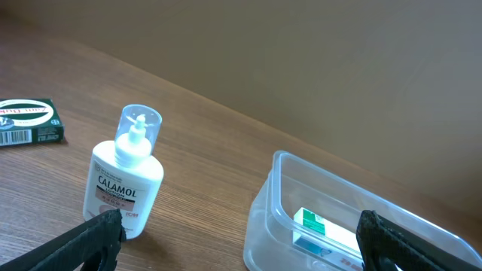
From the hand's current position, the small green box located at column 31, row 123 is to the left.
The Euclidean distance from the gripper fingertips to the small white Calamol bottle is 13 cm.
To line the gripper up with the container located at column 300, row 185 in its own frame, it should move 8 cm right and 14 cm down.
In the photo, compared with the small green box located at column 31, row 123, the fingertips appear lower.
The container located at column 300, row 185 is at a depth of 35 cm.
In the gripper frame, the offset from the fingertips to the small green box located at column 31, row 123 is 24 cm left, 4 cm down and 18 cm forward.
